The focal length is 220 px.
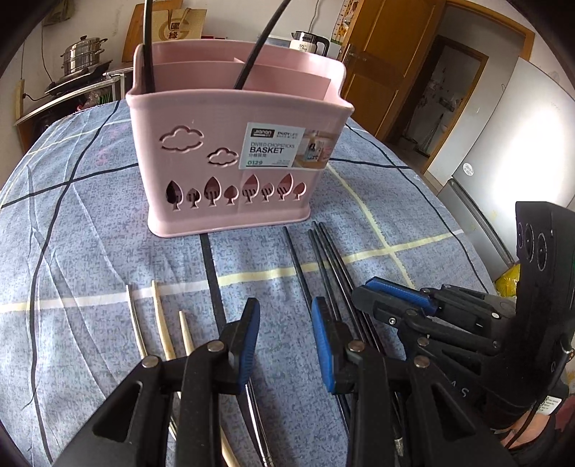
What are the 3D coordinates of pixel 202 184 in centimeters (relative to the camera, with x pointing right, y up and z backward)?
(-5.5, 4.2, -13.7)

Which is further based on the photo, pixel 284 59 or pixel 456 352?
pixel 284 59

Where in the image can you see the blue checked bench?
(72, 252)

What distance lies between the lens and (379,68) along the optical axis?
38.97 inches

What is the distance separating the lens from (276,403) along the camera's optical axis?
106 mm

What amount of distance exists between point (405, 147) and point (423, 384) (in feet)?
11.941

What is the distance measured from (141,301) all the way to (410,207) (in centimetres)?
32.1

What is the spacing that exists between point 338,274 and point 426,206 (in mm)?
224

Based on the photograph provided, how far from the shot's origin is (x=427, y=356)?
83mm

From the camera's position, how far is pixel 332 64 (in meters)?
0.131

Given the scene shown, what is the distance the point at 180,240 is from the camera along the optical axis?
155 millimetres

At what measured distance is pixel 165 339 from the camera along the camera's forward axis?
0.109 m

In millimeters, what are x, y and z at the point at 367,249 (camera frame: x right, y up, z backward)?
(77, -2, -196)

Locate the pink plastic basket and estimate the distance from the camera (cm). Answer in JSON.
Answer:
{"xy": [230, 155], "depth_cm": 12.5}

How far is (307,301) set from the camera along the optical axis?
0.496ft

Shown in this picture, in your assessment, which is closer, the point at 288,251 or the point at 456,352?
the point at 456,352

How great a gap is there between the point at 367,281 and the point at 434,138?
13.404 feet

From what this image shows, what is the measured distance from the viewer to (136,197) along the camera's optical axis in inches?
6.64

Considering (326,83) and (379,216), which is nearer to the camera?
(326,83)
